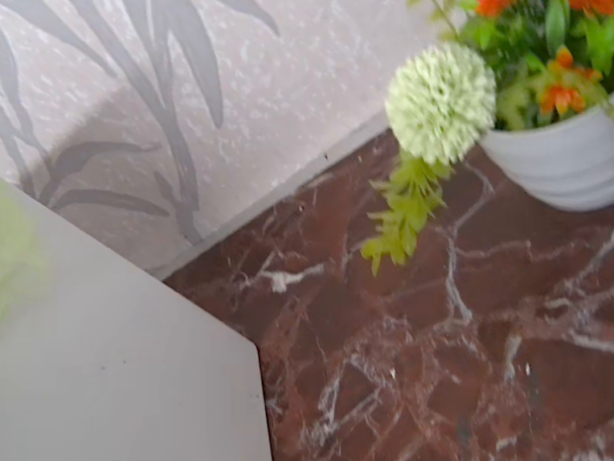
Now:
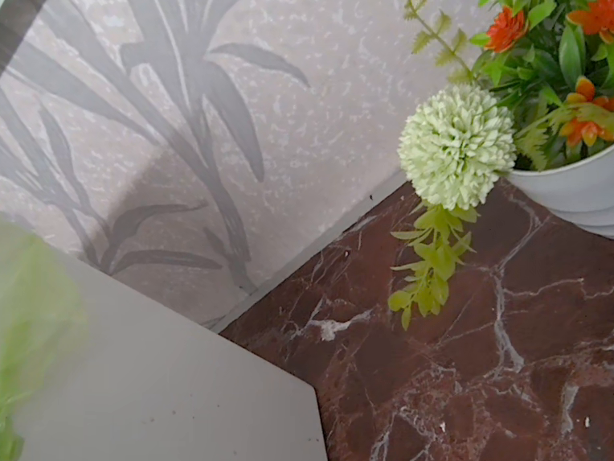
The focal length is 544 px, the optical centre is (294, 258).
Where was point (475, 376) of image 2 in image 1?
[425, 327]
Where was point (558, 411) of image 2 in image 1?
[501, 359]
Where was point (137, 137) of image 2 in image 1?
[93, 66]
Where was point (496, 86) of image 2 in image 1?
[483, 48]
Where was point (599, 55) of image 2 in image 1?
[579, 29]
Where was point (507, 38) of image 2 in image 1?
[495, 4]
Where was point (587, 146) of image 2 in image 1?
[559, 114]
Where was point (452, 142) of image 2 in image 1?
[442, 96]
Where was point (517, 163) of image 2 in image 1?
[496, 124]
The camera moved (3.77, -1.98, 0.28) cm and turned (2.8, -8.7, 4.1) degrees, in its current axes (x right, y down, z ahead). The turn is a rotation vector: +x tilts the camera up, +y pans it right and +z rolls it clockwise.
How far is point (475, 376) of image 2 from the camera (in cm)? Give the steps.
Same point in image 1: (425, 327)
Lens distortion: small, but non-square pixels can throw off triangulation
Estimated depth ≈ 40.4 cm
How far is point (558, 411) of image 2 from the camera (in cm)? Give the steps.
Same point in image 1: (501, 359)
Lens distortion: small, but non-square pixels can throw off triangulation
Estimated depth ≈ 35.0 cm
